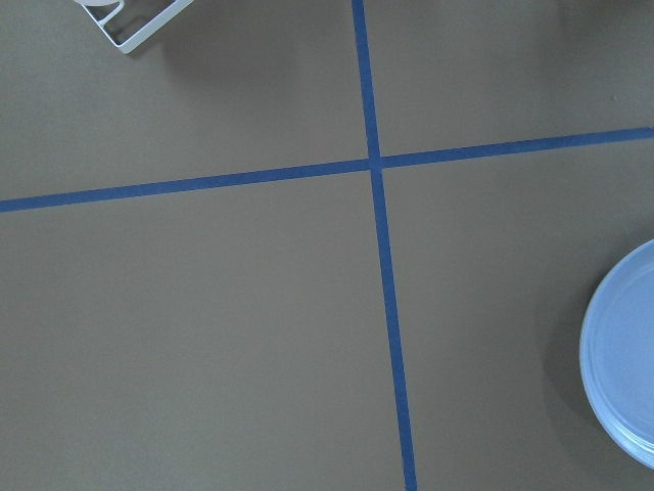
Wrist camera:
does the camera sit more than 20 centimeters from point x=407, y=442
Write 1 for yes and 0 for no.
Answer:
1
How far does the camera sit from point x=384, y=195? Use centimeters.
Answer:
40 centimeters
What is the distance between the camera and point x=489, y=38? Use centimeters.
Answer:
40 centimeters
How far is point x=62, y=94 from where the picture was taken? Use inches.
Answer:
16 inches
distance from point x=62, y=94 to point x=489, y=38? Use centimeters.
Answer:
37 centimeters
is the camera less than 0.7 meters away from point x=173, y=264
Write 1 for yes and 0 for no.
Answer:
1
